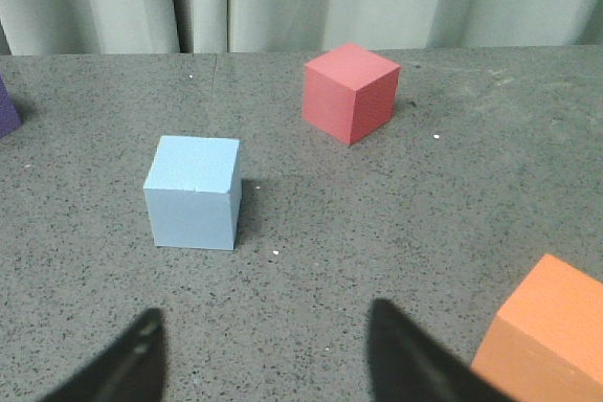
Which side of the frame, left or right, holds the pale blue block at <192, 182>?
left
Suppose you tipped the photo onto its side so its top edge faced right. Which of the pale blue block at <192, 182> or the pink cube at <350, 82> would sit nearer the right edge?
the pink cube
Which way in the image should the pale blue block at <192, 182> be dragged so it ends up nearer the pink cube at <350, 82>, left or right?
right
